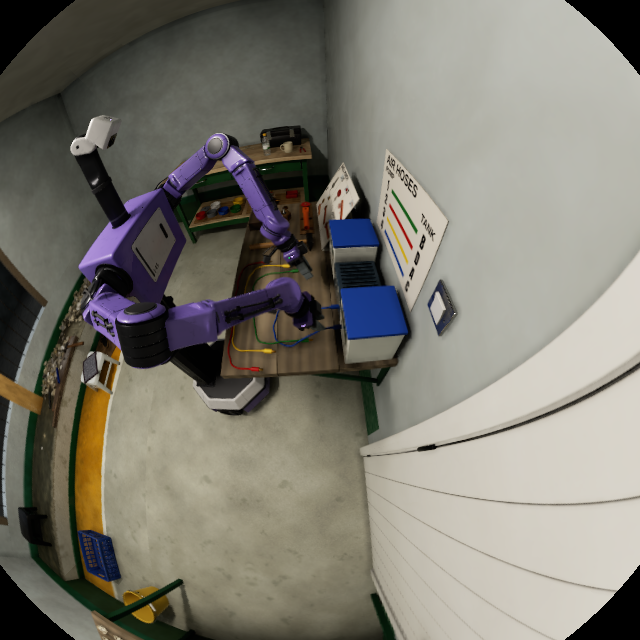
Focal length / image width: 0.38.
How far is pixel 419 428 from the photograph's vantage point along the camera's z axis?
450 mm

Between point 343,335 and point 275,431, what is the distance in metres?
1.006

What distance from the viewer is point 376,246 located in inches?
32.34

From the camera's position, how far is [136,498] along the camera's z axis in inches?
42.23

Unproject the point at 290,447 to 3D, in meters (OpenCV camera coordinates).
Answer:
(-0.184, 0.794, 1.363)

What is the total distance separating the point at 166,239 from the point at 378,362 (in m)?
0.804

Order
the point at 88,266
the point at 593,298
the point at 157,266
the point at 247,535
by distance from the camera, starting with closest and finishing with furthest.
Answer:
the point at 593,298
the point at 88,266
the point at 157,266
the point at 247,535

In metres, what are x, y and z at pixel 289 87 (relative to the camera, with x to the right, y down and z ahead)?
(-0.300, -2.284, 1.593)

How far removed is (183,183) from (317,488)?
1644 mm

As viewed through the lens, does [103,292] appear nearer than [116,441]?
Yes

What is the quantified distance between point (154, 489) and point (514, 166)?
2203 mm

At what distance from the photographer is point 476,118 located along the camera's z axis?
0.217 metres

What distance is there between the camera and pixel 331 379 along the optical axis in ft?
5.265

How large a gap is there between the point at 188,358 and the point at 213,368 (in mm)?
305

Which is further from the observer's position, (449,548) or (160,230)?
(160,230)

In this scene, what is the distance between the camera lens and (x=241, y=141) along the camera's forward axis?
2049mm

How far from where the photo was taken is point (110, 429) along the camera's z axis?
4.413ft

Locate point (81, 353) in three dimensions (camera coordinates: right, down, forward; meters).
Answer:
(-2.335, 0.328, 1.541)

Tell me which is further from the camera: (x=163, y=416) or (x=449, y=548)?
(x=163, y=416)

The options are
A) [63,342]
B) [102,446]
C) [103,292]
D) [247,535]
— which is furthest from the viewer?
[63,342]

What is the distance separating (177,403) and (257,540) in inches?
43.67

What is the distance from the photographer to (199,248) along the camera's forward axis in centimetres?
243.7

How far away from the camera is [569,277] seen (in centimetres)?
15.0
